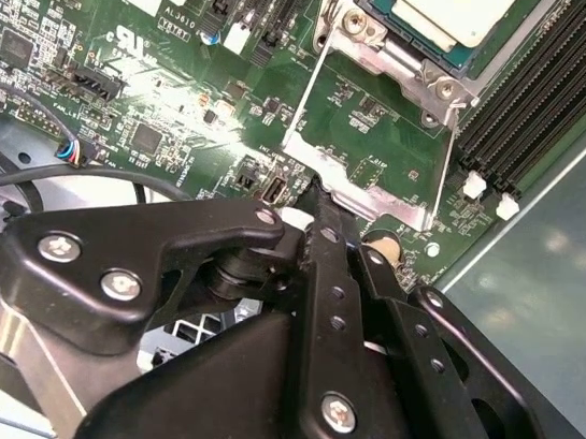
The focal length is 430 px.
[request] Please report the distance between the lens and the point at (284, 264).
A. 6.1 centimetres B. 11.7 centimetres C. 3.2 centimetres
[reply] B.
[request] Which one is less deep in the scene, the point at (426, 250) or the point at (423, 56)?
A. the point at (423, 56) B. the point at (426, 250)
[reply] A.
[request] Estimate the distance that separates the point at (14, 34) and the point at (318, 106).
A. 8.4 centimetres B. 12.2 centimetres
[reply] B.
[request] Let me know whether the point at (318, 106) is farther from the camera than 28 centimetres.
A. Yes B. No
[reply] B.
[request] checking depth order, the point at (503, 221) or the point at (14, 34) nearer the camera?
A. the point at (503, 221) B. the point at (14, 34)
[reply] B.
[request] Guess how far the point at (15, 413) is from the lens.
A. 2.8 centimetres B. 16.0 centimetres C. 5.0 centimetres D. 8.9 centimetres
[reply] B.
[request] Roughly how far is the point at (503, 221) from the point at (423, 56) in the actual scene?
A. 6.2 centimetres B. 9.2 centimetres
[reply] B.
